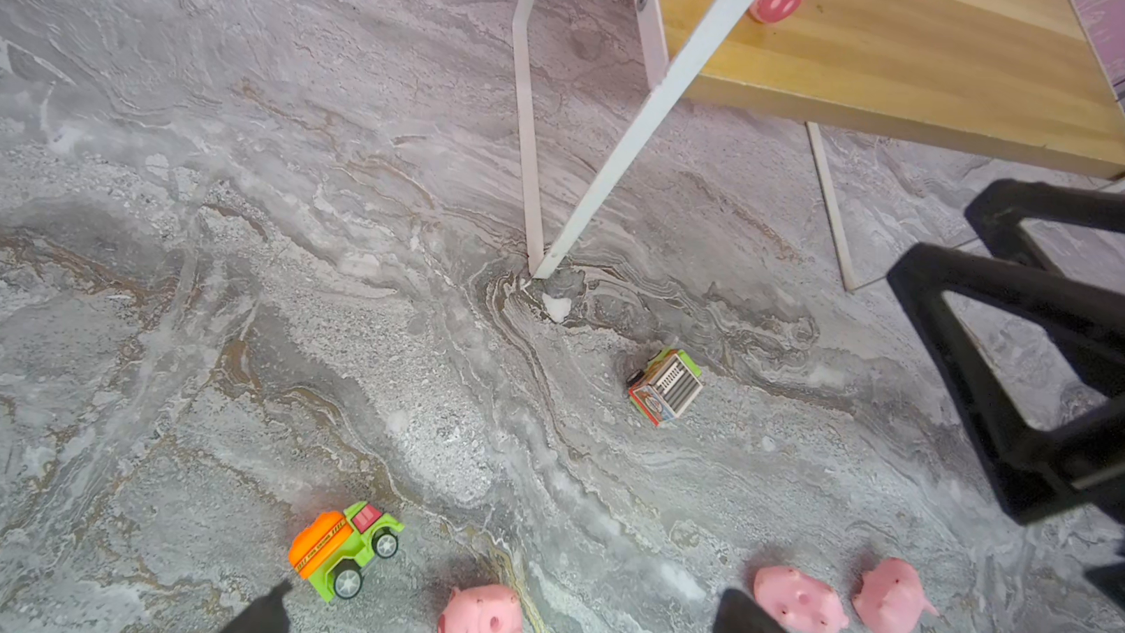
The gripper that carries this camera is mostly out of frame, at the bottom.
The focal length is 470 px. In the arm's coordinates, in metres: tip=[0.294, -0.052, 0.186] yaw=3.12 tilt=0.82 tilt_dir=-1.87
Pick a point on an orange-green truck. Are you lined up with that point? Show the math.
Orange-green truck: pixel (344, 550)
Spot straight below the gripper: (411, 548)
Gap right in the image ≈ -0.035 m
Gap up in the image ≈ 0.001 m
Image right, in the arm's axes = (cos(yaw), sin(yaw)) = (cos(3.12), sin(3.12)) = (-1.000, 0.022)
Image up, in the arm's axes = (-sin(yaw), cos(yaw)) = (-0.022, -1.000)
Move = gap right * image right + gap up * image up = -0.035 * (-1.000, 0.022) + 0.001 * (-0.022, -1.000) = (0.035, -0.002) m
New position = tip + move = (0.294, -0.052) + (0.035, -0.002) = (0.329, -0.054) m
Length of the move = sqrt(0.035^2 + (-0.002)^2) = 0.035 m
Lined up (within 0.02 m)? 0.035 >= 0.02, so no
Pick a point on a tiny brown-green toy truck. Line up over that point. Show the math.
Tiny brown-green toy truck: pixel (665, 386)
Spot straight below the gripper: (411, 548)
Gap right in the image ≈ 0.142 m
Gap up in the image ≈ 0.084 m
Image right, in the arm's axes = (cos(yaw), sin(yaw)) = (cos(3.12), sin(3.12)) = (-1.000, 0.022)
Image up, in the arm's axes = (-sin(yaw), cos(yaw)) = (-0.022, -1.000)
Move = gap right * image right + gap up * image up = 0.142 * (-1.000, 0.022) + 0.084 * (-0.022, -1.000) = (-0.144, -0.081) m
New position = tip + move = (0.294, -0.052) + (-0.144, -0.081) = (0.150, -0.133) m
Length of the move = sqrt((-0.144)^2 + (-0.081)^2) = 0.165 m
Lined up already (within 0.02 m)? 0.165 >= 0.02, so no
